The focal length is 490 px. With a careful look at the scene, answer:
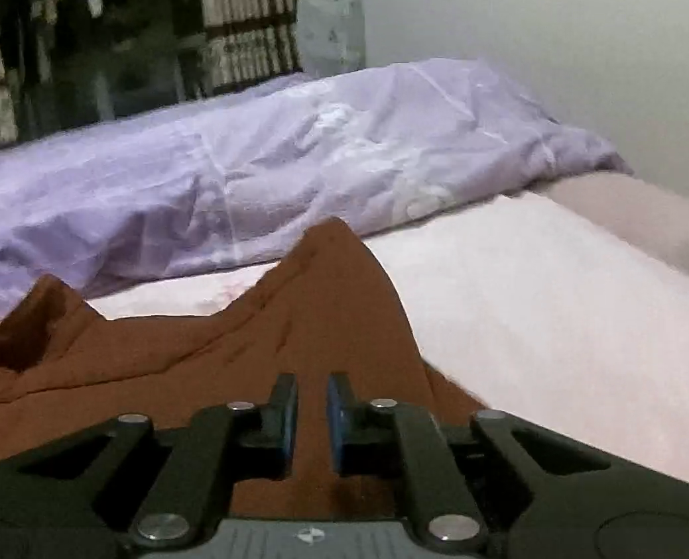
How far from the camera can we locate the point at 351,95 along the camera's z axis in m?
0.73

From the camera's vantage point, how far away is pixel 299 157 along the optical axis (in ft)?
2.00

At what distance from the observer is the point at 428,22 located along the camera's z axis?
1722 millimetres

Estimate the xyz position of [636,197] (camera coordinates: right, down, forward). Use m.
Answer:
(0.360, -0.097, 0.528)

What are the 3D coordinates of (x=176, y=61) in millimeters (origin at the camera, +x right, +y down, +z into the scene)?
(-1153, -1518, 3077)

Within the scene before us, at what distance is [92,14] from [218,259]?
2.93 metres

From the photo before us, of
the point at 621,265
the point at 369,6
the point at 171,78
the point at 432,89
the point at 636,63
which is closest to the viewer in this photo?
the point at 621,265

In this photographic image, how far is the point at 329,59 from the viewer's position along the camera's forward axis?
7.410ft

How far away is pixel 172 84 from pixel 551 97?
2.73m

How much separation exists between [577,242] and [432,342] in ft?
0.66

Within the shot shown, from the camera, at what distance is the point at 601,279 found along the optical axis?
0.38 meters

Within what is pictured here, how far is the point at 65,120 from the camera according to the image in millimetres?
2861

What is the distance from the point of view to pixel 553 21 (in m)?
1.17

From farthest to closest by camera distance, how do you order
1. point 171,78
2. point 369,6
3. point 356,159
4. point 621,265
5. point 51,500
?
point 171,78 → point 369,6 → point 356,159 → point 621,265 → point 51,500

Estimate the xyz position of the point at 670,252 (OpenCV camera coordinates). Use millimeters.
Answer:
(335, -25, 428)

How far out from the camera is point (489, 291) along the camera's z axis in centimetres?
38.1

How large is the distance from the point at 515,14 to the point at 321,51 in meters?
1.21

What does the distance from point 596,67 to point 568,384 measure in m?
1.16

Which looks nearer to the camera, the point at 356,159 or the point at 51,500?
the point at 51,500

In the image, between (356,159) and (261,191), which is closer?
(261,191)

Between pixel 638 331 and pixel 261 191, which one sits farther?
pixel 261 191

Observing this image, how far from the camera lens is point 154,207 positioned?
0.46m

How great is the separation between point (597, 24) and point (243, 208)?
3.662 ft
